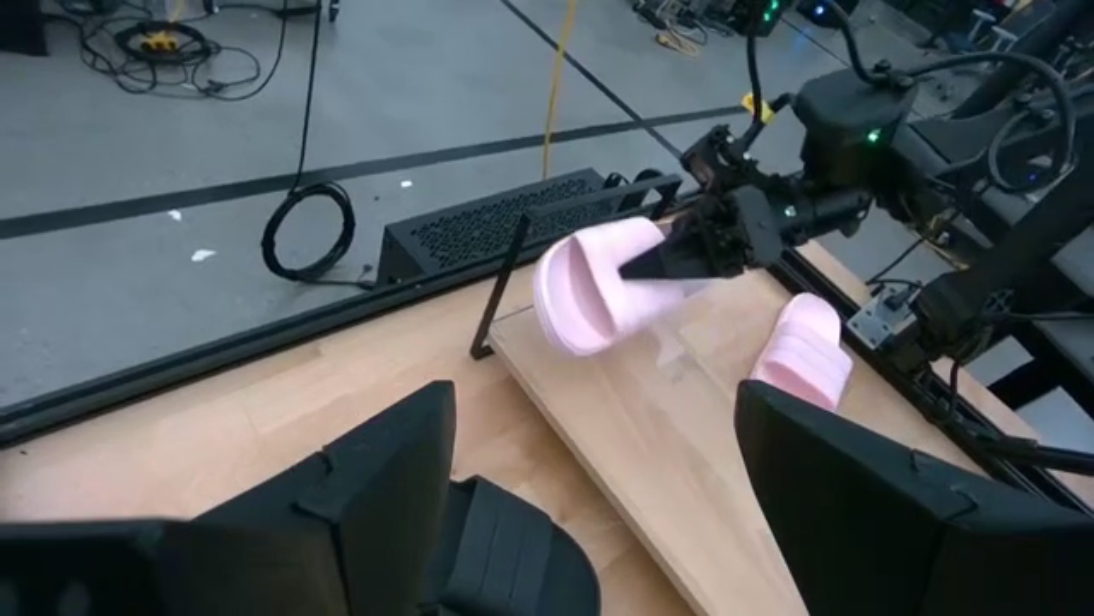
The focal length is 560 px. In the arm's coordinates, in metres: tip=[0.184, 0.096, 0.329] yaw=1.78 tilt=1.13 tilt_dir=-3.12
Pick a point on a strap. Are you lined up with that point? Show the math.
Strap: pixel (496, 580)
Spot straight below the gripper: below the image
Offset right in the image ≈ 0.060 m
Offset up in the image ≈ 0.057 m
Image right, in the arm's axes = (cos(yaw), sin(yaw)) = (cos(1.78), sin(1.78)) = (-0.208, 0.978)
Image up, in the arm's axes = (-sin(yaw), cos(yaw)) = (-0.978, -0.208)
Move = offset right · image right + offset up · image up = 0.060 · (-0.208, 0.978) + 0.057 · (-0.978, -0.208) = (-0.068, 0.047) m
New position = tip + move = (0.184, 0.096) + (-0.068, 0.047) = (0.116, 0.143) m
Distance to move = √((-0.068)² + 0.047²) = 0.083 m
Lined up (within 0.02 m)? 0.083 ≥ 0.02, so no
